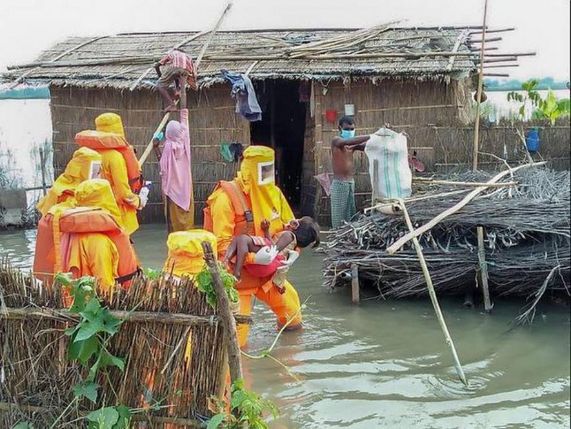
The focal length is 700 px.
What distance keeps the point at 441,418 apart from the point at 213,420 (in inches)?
81.7

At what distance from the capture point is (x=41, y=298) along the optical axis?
3.33m

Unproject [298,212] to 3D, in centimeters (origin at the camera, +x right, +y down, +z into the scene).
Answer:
(23, -4, 1259)

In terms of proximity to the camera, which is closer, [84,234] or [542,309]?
[84,234]

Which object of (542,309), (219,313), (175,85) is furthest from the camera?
(175,85)

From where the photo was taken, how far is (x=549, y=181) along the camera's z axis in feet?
24.4

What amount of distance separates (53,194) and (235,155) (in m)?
5.31

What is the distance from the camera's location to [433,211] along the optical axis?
22.3ft

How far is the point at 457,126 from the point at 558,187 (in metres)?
3.52

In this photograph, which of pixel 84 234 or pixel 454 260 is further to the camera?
pixel 454 260

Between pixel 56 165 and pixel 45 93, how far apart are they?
1.40 meters

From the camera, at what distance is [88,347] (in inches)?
125

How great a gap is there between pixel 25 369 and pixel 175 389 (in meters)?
0.77

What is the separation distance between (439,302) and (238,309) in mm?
4148

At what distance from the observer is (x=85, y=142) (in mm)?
6871

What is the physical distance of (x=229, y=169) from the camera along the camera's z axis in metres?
11.4

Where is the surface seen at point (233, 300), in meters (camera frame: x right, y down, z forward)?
(-0.23, 0.38, 3.11)

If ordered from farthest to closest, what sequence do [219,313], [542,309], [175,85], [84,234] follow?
[175,85] > [542,309] > [84,234] > [219,313]

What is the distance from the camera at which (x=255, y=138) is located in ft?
46.5

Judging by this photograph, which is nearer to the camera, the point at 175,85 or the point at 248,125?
the point at 175,85

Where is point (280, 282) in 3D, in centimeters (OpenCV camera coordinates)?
(-4, 52, 538)

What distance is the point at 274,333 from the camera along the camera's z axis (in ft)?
20.5

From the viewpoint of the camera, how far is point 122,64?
36.2 feet
